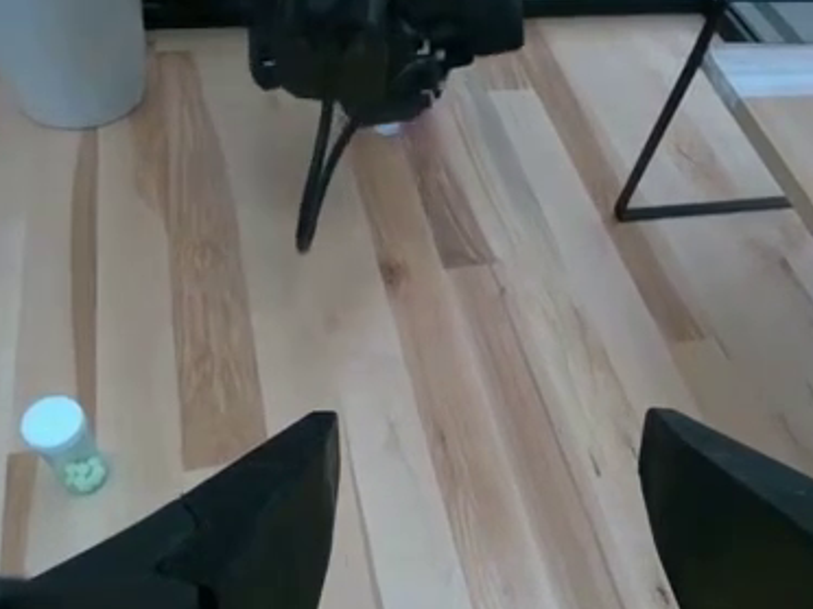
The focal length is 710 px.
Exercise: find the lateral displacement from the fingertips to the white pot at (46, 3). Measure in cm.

From here, 23.8 cm left.

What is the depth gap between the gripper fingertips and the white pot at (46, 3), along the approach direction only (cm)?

Roughly 36.5 cm ahead of the tips.

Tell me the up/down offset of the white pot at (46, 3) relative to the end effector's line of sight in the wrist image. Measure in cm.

8.6 cm up in the tool frame.

